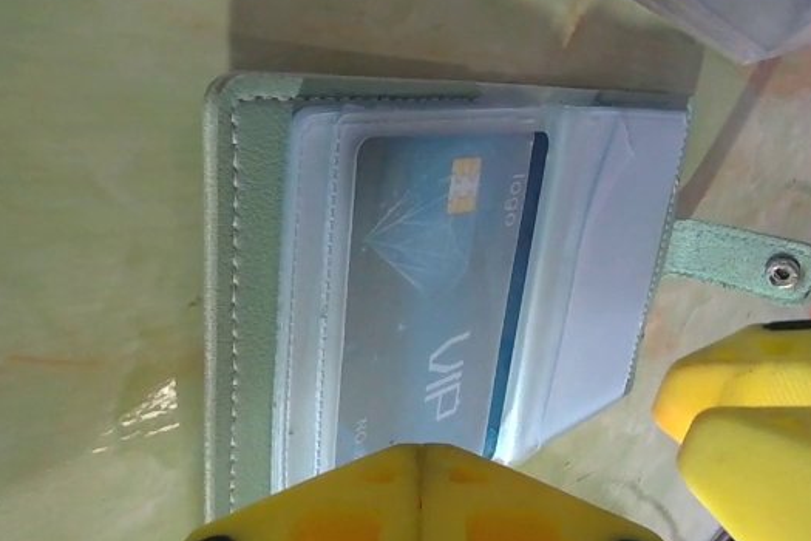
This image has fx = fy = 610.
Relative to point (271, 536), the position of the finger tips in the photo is higher.
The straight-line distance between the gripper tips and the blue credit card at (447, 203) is 4.4 centimeters.
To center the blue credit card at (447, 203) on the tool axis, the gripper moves 0.4 centimeters right and 2.4 centimeters up.
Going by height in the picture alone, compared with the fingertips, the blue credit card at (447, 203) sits higher.
